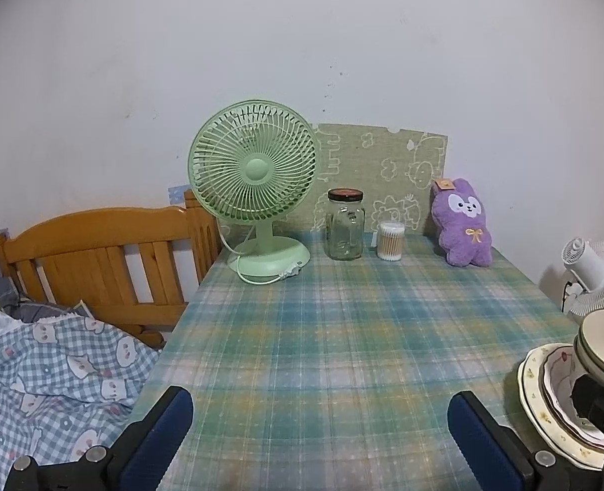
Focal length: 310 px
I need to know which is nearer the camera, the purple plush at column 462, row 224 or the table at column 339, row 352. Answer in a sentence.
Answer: That's the table.
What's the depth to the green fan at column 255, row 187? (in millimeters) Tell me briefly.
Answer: 472mm from the camera.
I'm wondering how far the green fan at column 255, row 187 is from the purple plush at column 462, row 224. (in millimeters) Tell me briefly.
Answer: 440mm or so.
